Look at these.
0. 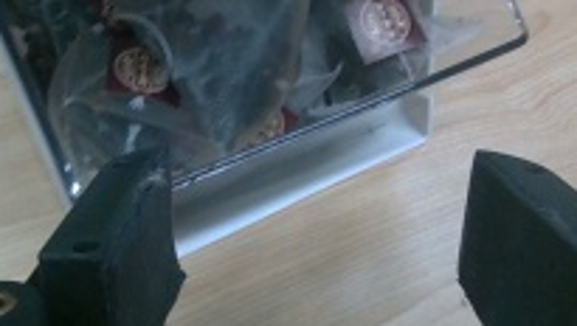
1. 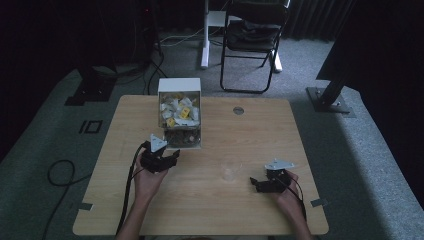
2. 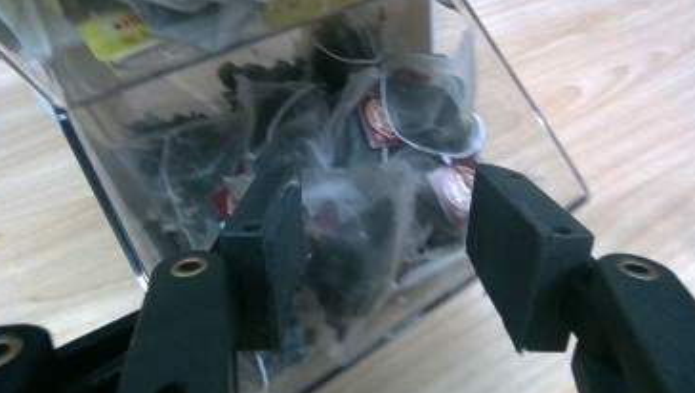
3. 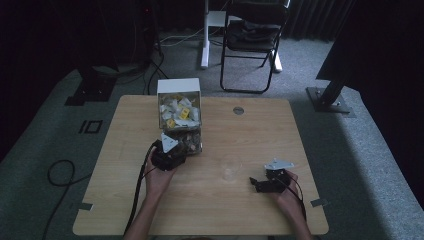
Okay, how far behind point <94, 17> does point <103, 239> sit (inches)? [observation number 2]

Close to 5.0 inches.

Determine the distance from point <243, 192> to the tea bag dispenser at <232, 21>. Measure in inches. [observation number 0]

That's roughly 3.1 inches.

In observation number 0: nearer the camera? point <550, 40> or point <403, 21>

Going with point <403, 21>.

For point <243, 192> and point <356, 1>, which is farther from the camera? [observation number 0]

Farther: point <243, 192>

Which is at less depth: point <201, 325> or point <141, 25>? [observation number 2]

That would be point <201, 325>.

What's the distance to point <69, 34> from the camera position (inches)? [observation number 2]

Roughly 3.8 inches from the viewpoint.

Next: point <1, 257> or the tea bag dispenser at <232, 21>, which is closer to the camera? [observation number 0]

Going with the tea bag dispenser at <232, 21>.

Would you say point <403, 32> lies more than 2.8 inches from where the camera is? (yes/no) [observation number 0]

Yes

